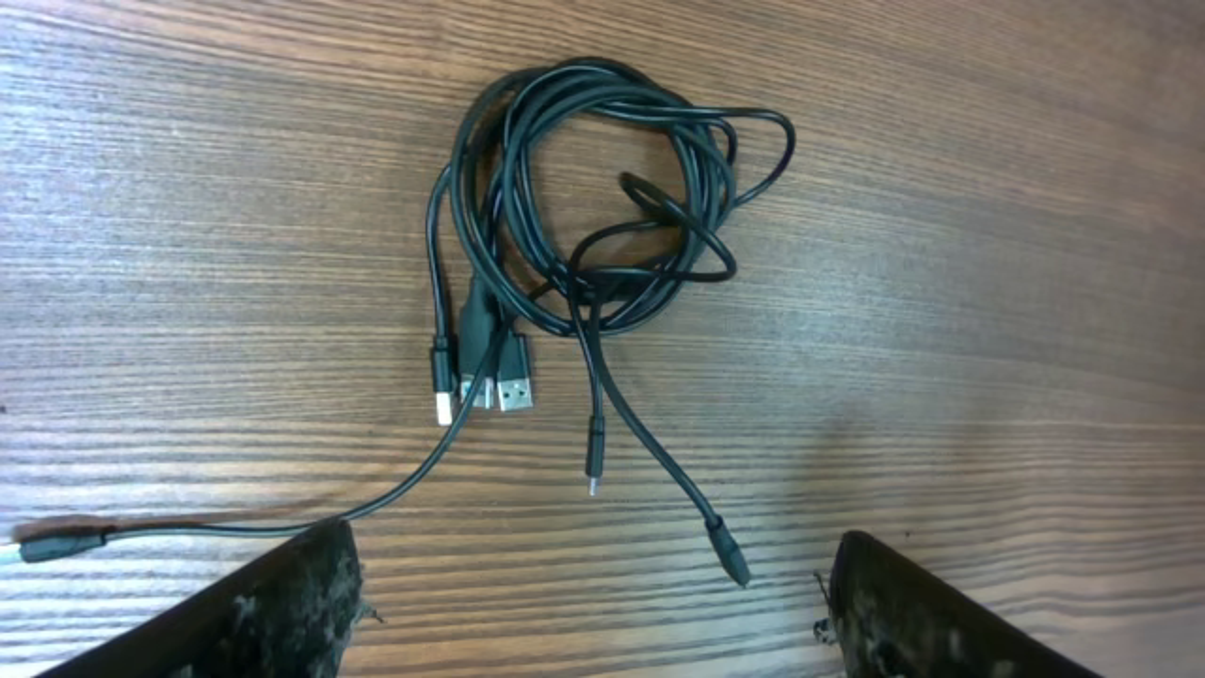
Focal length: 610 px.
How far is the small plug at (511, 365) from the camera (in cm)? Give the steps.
Physical size ~ 3.1 cm
Endpoints: (509, 330), (515, 409)
Size in pixels = sqrt((515 - 509)**2 + (409 - 330)**2) = 79 px
Depth = focal length * physical size / size in pixels = 610 * 3.1 / 79 = 23.9 cm
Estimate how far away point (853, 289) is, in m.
0.291
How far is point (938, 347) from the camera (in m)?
0.317
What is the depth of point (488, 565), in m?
0.255
